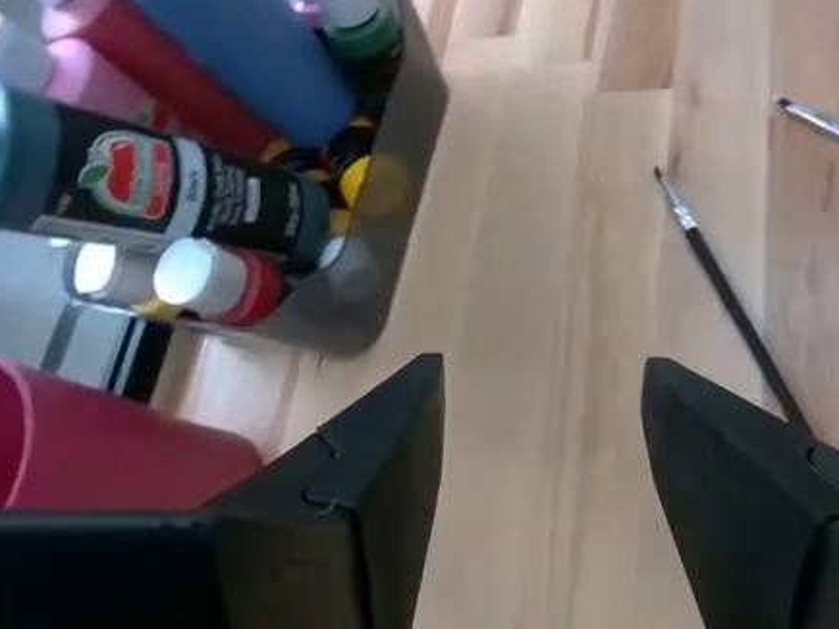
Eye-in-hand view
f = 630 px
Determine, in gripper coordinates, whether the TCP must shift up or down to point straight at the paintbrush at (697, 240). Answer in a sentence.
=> In the end effector's frame, pointing straight at the paintbrush at (697, 240) requires the gripper to move down.
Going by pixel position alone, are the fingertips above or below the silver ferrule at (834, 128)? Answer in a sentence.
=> The fingertips appear below the silver ferrule at (834, 128) in the picture.
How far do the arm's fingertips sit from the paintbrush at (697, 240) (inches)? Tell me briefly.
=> Roughly 7.6 inches.
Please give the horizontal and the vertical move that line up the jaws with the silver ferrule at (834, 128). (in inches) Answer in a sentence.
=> Go 5.6 inches to the right and 1.1 inches up.
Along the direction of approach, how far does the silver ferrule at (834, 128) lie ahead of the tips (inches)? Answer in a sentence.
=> The silver ferrule at (834, 128) is 7.3 inches ahead.
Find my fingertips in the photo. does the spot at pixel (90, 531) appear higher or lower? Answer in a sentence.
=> The spot at pixel (90, 531) is lower in the photo.
